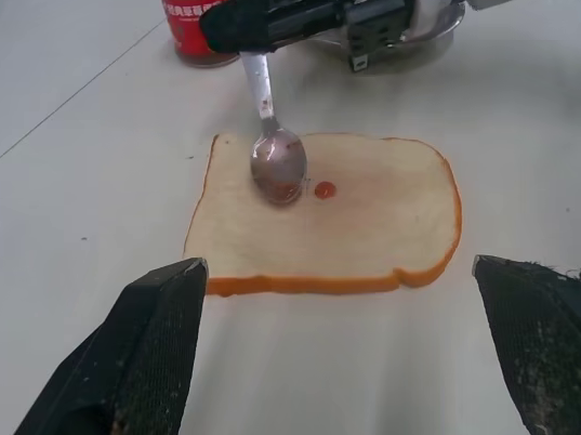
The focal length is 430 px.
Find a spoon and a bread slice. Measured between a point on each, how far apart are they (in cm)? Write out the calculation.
Spoon: at (278, 155), depth ~ 22.6 cm
Bread slice: at (384, 233), depth ~ 22.4 cm
Offset in the image plane ~ 6.9 cm
Depth offset = 22.6 - 22.4 = 0.2 cm
Total distance = sqrt(offset in the image plane**2 + depth offset**2) = sqrt(6.9**2 + 0.2**2) = 6.9 cm
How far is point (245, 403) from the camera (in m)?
0.178
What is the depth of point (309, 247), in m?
0.219
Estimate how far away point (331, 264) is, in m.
0.213
